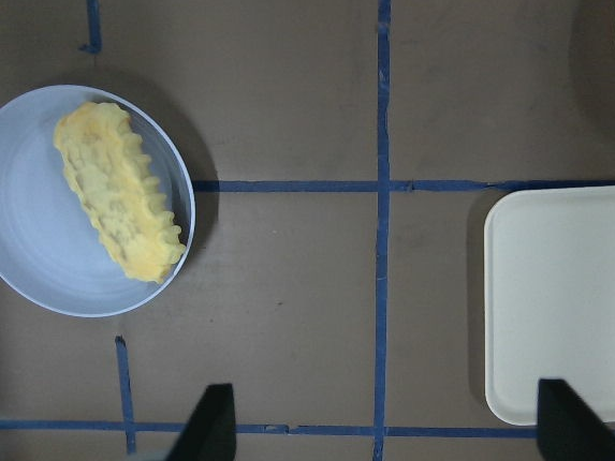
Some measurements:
### Relative to the gripper, is the plate at pixel 56,263 on the left? True or false?
True.

### how far ahead along the gripper direction is the plate at pixel 56,263
Roughly 30.0 centimetres.

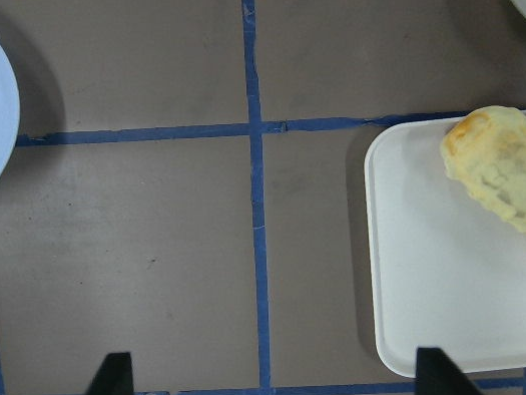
### Relative to the gripper, is the bread at pixel 498,153 on the left? True or false?
False.

### how far ahead along the gripper direction is the bread at pixel 498,153
Roughly 18.4 centimetres.

